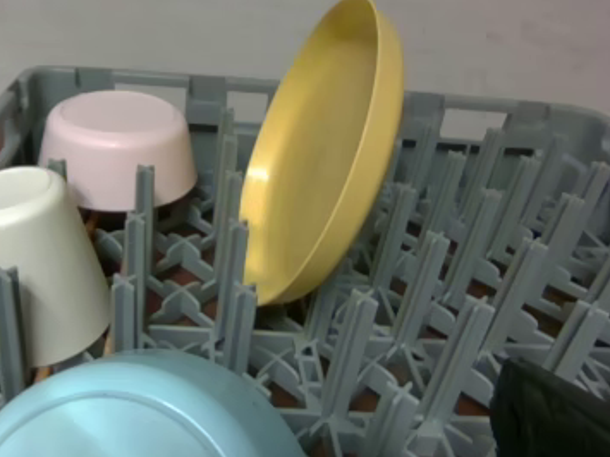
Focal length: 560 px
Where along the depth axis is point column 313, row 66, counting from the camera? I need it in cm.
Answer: The range from the camera to point column 313, row 66 is 38 cm.
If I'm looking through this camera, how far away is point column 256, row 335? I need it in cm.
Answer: Point column 256, row 335 sits 33 cm from the camera.
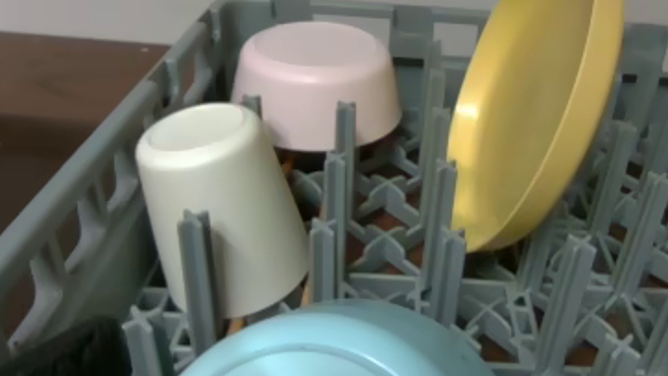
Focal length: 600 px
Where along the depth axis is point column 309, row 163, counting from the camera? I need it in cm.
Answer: The range from the camera to point column 309, row 163 is 40 cm.
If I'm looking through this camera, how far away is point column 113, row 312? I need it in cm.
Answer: Point column 113, row 312 sits 30 cm from the camera.
